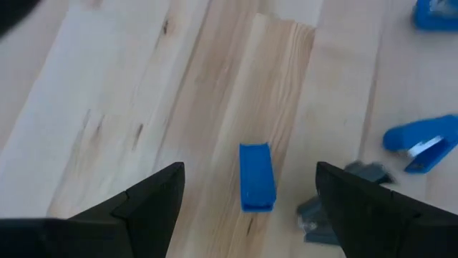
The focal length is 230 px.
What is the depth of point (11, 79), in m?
0.156
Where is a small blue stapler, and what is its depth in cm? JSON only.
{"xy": [257, 176], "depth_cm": 12.1}
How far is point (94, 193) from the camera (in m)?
0.142
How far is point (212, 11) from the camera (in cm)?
16.4
